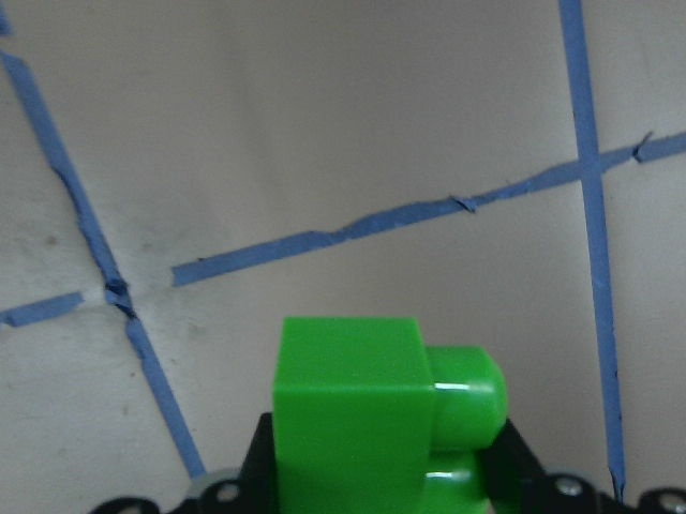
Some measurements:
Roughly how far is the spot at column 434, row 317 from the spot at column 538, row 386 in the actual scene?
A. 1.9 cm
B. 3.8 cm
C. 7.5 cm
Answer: C
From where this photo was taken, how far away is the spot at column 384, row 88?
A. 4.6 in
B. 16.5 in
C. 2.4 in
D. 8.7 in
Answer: D
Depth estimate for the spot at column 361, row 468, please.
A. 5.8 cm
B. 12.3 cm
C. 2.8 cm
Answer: B
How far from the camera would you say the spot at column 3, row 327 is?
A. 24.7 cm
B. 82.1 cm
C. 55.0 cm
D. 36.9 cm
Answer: A
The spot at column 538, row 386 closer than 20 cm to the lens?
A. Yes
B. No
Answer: B
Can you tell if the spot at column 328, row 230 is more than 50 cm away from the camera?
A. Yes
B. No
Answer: B
